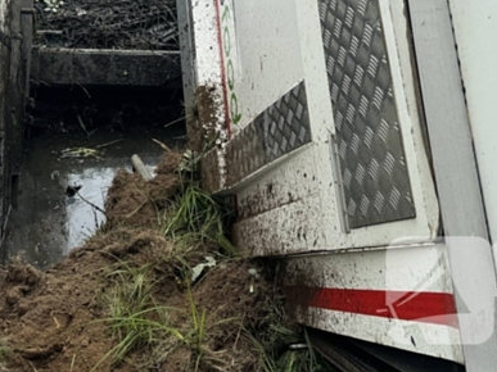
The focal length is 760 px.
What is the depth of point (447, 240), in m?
1.853
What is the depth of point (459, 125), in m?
1.860
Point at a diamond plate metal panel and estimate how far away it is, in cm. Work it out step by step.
Location: (269, 136)
Endpoints: (226, 176), (305, 101)
Size in the image = sqrt((305 - 226)^2 + (176 - 101)^2) = 109 px
Actual size: about 40.0 cm
Depth = focal length * actual size / size in the image = 760 * 40.0 / 109 = 278.9 cm
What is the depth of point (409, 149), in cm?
194.1
